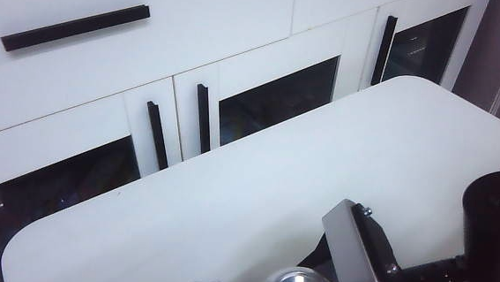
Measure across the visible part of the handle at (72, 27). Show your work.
True size ≈ 14.4 cm
Edge pixels: (4, 44), (149, 10)
Size in pixels = √((149 − 4)² + (44 − 10)²) = 149 px
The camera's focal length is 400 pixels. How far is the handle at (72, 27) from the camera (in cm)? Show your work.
Distance = focal length × true size ÷ size in pixels = 400 × 14.4 ÷ 149 = 38.7 cm
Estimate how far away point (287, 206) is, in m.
0.51
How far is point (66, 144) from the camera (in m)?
0.47
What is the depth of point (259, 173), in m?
0.55
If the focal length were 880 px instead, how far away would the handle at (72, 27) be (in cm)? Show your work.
Distance = focal length × true size ÷ size in pixels = 880 × 14.4 ÷ 149 = 85.0 cm
